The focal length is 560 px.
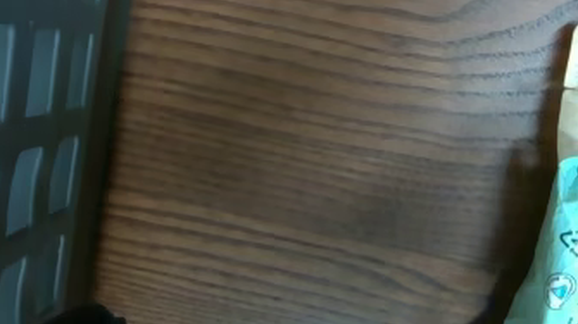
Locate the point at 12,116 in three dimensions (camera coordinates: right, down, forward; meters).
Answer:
(-0.075, -0.013, 0.170)

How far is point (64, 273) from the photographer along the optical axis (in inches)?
9.00

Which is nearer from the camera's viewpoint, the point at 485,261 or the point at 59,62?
the point at 59,62

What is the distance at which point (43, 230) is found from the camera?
0.673 feet

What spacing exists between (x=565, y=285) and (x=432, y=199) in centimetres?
7.1

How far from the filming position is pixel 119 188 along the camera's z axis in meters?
0.26

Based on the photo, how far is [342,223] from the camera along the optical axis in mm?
241

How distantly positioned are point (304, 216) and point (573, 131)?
11.5cm

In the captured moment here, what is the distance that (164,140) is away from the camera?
25.5 centimetres

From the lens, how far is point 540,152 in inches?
8.49

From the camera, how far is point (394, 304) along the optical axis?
24.1cm

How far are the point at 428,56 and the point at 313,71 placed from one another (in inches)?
1.90

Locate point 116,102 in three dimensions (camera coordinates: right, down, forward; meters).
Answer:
(-0.073, -0.026, 0.257)

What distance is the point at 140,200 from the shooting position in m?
0.26

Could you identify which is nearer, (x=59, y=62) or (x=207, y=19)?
(x=59, y=62)

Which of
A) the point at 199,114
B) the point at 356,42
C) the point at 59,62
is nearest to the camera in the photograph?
the point at 59,62

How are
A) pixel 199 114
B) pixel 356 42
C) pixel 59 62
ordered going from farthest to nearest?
1. pixel 199 114
2. pixel 356 42
3. pixel 59 62

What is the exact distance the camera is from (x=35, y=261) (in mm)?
204

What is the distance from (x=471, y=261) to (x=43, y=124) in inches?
6.55

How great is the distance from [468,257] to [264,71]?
11.6 centimetres

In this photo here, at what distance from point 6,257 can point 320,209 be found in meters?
0.11

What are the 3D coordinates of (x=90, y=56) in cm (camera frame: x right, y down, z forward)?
(-6.8, -3.7, 20.8)

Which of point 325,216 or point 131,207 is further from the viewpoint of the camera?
point 131,207
